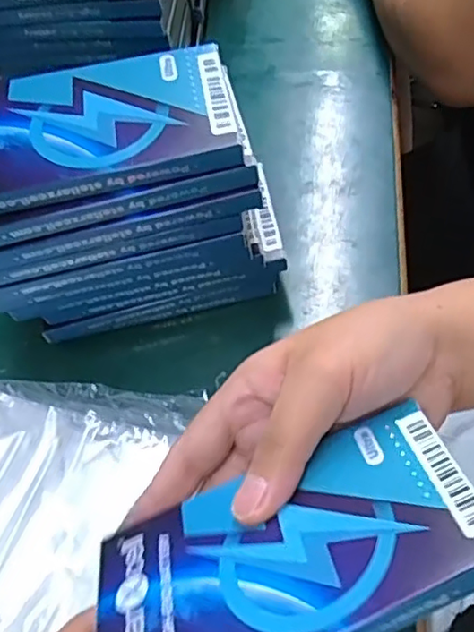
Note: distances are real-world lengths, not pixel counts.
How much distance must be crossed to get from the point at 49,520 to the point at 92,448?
37mm

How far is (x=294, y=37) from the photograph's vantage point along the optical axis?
49.6cm

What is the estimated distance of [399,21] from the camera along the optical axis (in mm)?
405

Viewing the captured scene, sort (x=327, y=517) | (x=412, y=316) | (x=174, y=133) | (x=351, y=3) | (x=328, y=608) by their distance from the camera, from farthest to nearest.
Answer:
(x=351, y=3)
(x=174, y=133)
(x=412, y=316)
(x=327, y=517)
(x=328, y=608)

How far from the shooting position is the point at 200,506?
24.5cm

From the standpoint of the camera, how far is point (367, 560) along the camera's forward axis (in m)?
0.197

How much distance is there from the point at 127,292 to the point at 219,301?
56mm

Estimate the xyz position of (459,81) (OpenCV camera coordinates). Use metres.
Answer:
(0.154, -0.163, 0.397)

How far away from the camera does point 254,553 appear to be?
0.216 meters

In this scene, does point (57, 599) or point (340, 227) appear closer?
point (57, 599)

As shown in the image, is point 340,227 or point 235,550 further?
point 340,227

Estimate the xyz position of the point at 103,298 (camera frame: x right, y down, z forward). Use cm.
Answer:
(-6.8, -1.0, 33.6)

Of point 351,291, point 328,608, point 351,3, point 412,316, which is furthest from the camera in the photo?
point 351,3

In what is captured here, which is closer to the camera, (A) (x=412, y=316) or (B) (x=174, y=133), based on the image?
(A) (x=412, y=316)

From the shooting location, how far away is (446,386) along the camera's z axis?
0.253m

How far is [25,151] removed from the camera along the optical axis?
0.276 metres

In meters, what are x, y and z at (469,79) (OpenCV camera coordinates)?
(0.160, -0.163, 0.392)

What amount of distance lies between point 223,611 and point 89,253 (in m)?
0.167

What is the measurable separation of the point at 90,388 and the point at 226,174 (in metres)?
0.142

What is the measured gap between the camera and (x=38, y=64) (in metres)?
0.448

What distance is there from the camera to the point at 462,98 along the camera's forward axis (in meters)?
0.406

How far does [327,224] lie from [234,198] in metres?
0.124

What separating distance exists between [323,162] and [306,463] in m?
0.252
